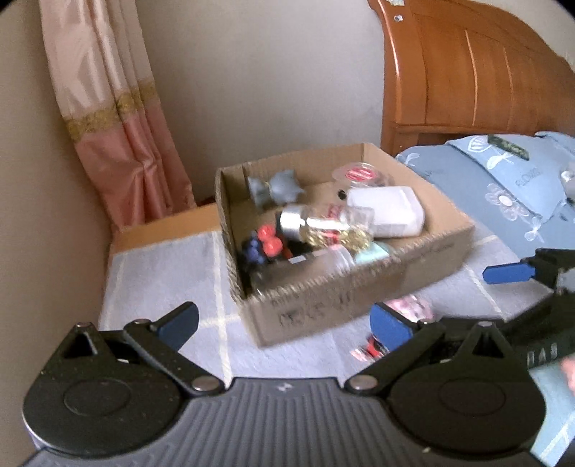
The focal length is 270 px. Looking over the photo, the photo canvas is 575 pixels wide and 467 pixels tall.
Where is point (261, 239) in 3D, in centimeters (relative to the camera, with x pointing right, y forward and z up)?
(-2.2, 27.5, 0.2)

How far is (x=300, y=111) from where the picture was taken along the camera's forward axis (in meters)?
0.846

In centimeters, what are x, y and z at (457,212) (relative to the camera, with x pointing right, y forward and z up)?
(19.5, 25.3, 3.3)

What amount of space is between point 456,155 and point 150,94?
92.5cm

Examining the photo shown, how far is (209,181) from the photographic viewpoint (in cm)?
95.2

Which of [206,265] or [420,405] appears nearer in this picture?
[420,405]

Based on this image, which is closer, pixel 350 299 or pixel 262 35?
pixel 350 299

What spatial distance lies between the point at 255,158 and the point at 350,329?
799 millimetres

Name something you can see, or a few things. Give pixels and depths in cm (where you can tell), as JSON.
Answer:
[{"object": "open cardboard box", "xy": [323, 305], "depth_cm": 22.2}, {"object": "wooden headboard", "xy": [467, 72], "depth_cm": 63.6}, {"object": "white container", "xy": [388, 210], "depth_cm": 28.9}, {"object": "red-lidded clear jar", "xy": [359, 174]}, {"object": "pink curtain", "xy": [119, 144], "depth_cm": 48.4}]

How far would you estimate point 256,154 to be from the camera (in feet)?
3.024

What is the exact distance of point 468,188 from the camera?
0.595 meters

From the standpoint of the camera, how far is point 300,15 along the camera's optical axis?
619mm

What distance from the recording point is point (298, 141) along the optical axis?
0.921 metres

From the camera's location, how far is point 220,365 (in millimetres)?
230

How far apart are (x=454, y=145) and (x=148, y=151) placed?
92.7 cm

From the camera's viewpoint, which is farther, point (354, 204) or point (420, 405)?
point (354, 204)

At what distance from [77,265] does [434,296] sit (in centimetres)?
66.6

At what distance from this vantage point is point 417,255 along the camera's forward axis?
22.2 cm
